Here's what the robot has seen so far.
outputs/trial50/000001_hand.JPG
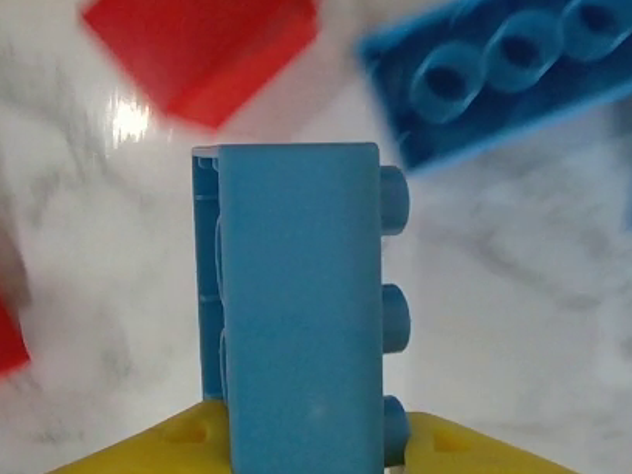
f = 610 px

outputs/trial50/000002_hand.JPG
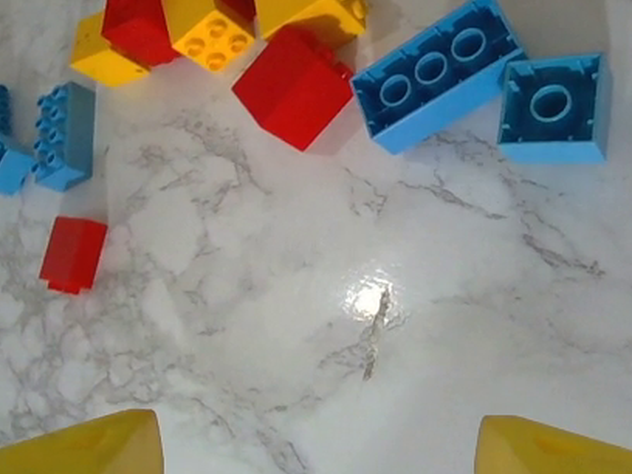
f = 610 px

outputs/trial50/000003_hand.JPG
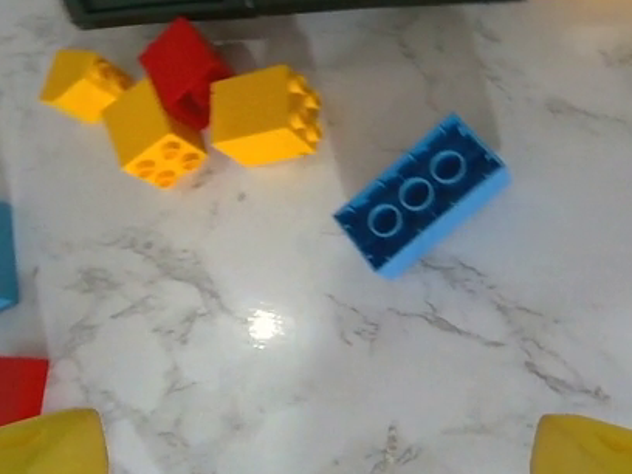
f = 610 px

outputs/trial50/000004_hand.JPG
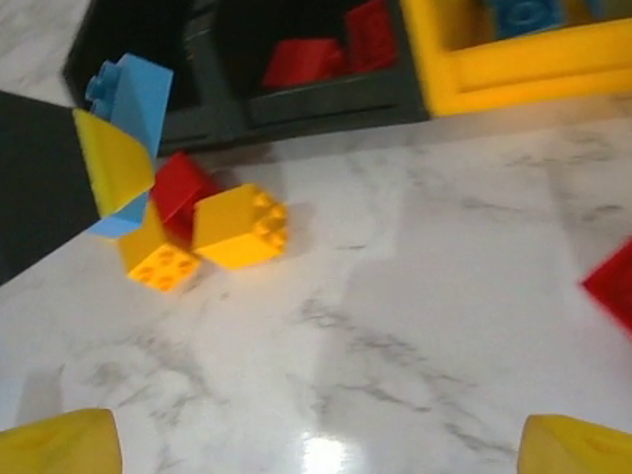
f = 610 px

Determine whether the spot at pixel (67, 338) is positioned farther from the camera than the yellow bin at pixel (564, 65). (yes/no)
yes

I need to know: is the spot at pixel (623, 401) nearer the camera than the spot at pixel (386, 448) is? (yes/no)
yes

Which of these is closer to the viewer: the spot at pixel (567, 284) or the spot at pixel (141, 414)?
spot at pixel (567, 284)

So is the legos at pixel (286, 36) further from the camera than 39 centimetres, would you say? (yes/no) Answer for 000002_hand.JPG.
no

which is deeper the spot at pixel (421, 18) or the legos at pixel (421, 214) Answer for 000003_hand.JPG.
spot at pixel (421, 18)

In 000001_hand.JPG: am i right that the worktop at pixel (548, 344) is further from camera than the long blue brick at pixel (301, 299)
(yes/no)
yes

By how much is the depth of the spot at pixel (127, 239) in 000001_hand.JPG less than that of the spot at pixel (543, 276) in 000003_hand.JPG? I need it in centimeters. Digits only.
6.9

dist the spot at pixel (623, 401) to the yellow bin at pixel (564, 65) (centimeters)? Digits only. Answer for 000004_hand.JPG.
13.6

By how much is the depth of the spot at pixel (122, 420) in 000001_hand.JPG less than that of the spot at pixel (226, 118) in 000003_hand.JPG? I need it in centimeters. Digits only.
10.5

